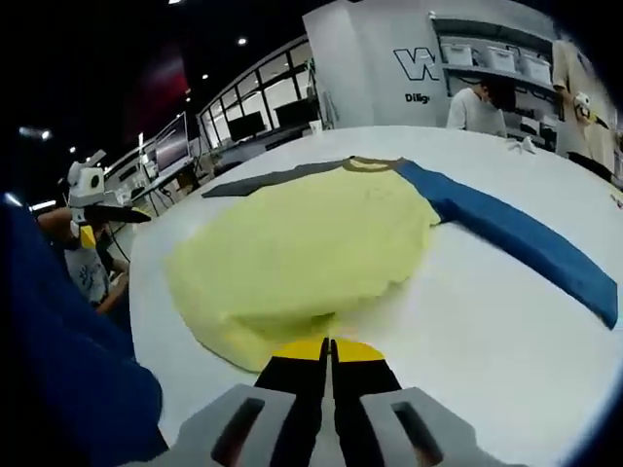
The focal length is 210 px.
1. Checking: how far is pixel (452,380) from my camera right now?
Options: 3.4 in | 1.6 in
3.4 in
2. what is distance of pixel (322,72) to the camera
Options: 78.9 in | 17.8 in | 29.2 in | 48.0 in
78.9 in
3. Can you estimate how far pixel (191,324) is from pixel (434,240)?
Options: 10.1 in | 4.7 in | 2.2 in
10.1 in
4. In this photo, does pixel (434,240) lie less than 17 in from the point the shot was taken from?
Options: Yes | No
Yes
